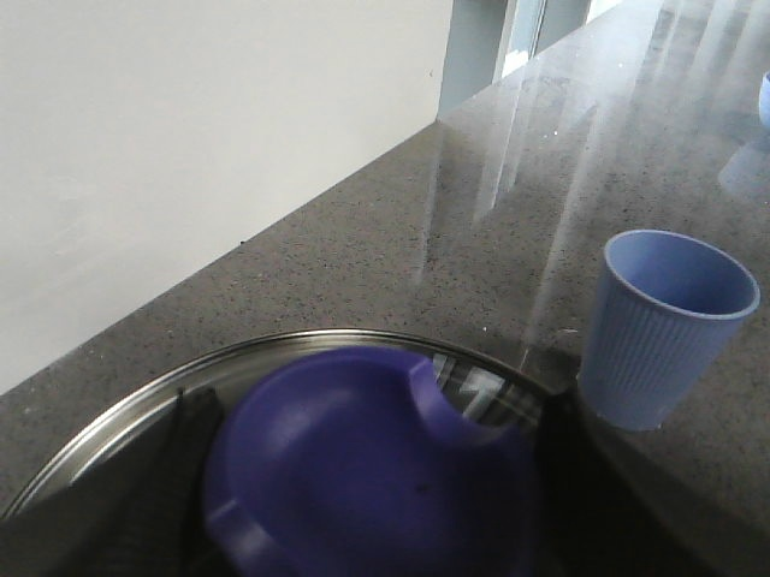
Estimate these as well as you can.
**Question:** Would a small leftward step of the gripper, as seen by the wrist camera, shrink its side-to-side gap to the pale blue cup?
**Answer:** No

**Question:** If you push the pale blue cup sideways from its left side, as seen from the camera, does it move toward the gripper or away from the gripper?
**Answer:** Away from the gripper

